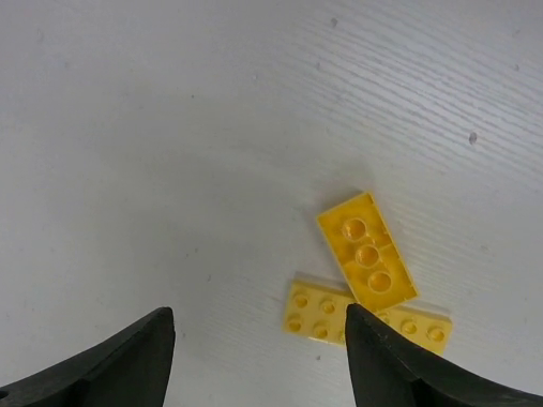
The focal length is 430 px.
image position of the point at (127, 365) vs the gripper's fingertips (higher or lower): lower
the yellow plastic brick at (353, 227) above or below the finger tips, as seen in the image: above
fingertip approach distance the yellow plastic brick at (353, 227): 0.074 meters
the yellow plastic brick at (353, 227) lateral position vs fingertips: 0.047 meters to the right
